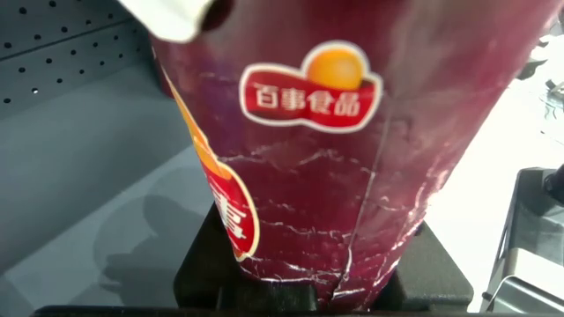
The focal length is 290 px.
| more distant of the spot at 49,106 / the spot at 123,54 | the spot at 123,54 |
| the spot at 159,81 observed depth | 35 centimeters |
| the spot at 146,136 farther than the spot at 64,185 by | 5 centimeters |
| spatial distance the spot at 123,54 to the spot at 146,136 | 11 centimeters |
